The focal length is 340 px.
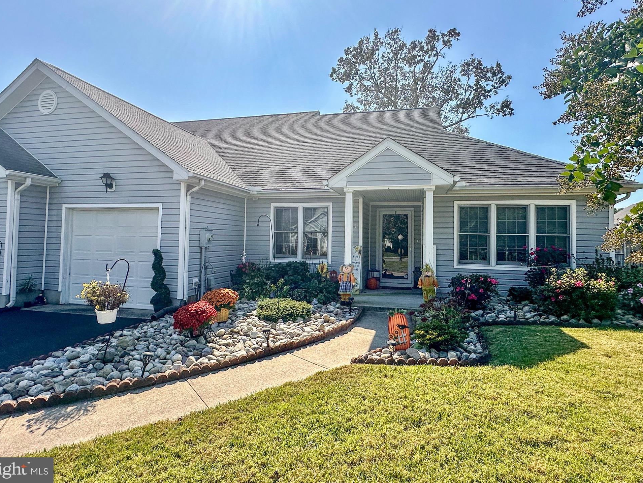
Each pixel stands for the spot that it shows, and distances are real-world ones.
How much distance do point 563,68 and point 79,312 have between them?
45.3 feet

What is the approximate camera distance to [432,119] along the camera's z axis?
12.9 meters

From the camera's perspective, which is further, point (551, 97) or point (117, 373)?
point (551, 97)

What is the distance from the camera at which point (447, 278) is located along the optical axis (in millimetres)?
9719

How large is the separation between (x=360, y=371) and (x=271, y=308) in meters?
3.01

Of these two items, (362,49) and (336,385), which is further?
(362,49)

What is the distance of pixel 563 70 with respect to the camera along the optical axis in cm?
966

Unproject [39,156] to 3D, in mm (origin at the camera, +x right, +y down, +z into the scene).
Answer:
(-7436, -2230, 9013)

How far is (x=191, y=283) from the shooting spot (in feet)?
27.3

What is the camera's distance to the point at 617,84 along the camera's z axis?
3488 millimetres

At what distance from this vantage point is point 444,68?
22710mm

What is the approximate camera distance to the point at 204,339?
5679 mm

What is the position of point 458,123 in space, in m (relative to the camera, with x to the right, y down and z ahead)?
(9.10, -7.79, 22.84)

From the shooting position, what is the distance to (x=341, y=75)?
24336mm

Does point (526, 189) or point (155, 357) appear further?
point (526, 189)

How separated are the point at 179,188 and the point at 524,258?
906cm

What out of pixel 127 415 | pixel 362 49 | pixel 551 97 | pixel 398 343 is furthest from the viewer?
pixel 362 49

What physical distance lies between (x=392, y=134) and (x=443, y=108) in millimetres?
13188

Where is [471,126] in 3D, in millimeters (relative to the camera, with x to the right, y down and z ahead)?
(10043, -7667, 23015)

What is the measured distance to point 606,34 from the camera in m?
8.12

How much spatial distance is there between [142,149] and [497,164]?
378 inches

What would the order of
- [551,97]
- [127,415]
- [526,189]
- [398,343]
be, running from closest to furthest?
[127,415] < [398,343] < [526,189] < [551,97]

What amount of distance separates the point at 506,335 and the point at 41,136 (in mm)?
11868
